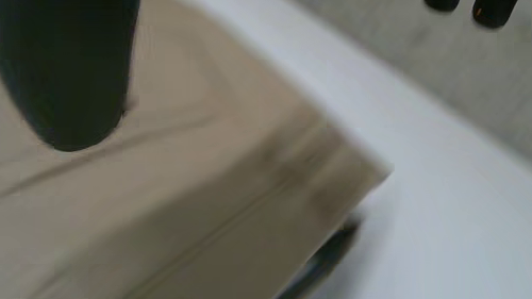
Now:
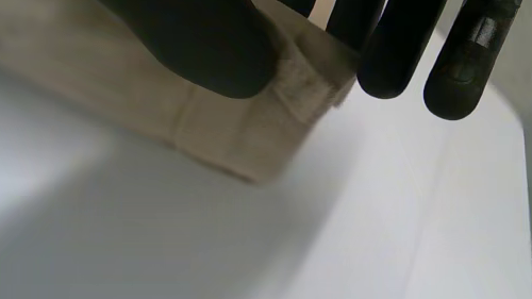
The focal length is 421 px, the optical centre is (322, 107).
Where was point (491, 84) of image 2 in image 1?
out of view
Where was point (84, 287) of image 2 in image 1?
out of view
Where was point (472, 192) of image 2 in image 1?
out of view
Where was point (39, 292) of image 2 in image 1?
out of view
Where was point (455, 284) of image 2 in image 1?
out of view
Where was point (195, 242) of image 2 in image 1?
out of view
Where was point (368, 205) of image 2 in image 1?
out of view
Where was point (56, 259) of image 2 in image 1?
out of view
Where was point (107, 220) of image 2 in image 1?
out of view
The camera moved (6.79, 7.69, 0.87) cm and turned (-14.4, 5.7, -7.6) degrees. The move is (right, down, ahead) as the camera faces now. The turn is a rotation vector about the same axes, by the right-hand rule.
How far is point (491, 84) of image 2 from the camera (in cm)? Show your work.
Match in image 1: out of view, so can't triangulate
Estimated depth ≈ 63.8 cm
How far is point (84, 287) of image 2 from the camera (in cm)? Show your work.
Match in image 1: out of view, so can't triangulate
Estimated depth ≈ 15.1 cm
